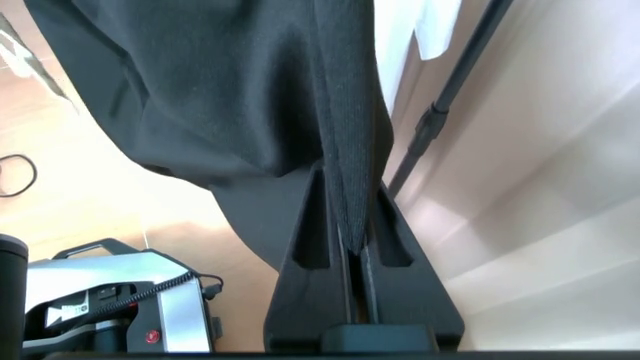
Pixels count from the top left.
At what distance from the camera does the point at x=402, y=117 appear, in cm? -> Its depth is about 85.3 centimetres.
what is distance of the point at x=572, y=170 to the camera
Use cm. -> Its depth is about 50.3 centimetres.
I'd like the distance from the camera to the point at x=19, y=257. Use cm. -> Depth: 40.1 centimetres.
Please report how much more distance separates the camera from the point at x=187, y=235 than from the point at x=199, y=277. Use cm. -> Roughly 28.0 centimetres.
